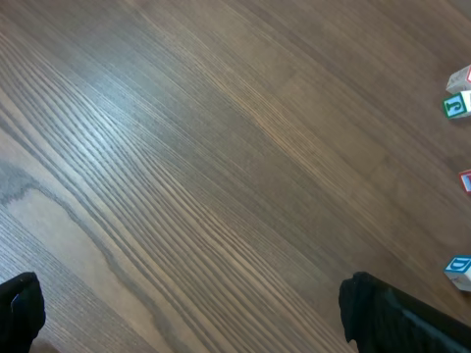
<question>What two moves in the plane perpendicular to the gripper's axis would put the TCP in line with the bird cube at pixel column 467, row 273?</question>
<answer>right 12.5 in; down 7.5 in</answer>
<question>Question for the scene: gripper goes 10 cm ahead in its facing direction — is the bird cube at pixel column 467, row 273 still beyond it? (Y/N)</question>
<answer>Y</answer>
